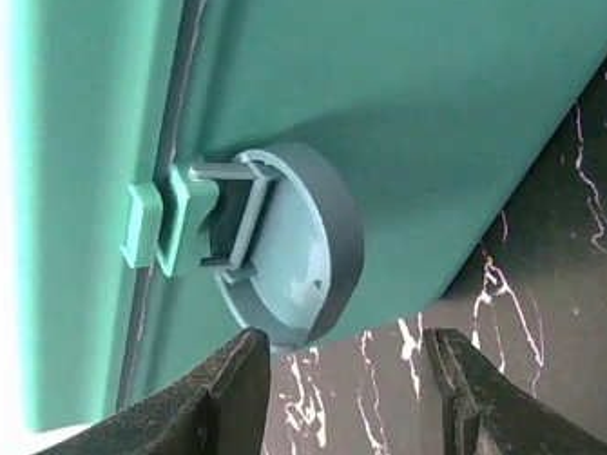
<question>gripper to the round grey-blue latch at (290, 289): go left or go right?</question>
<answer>left</answer>
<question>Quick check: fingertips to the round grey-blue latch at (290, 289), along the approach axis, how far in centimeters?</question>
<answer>1</answer>
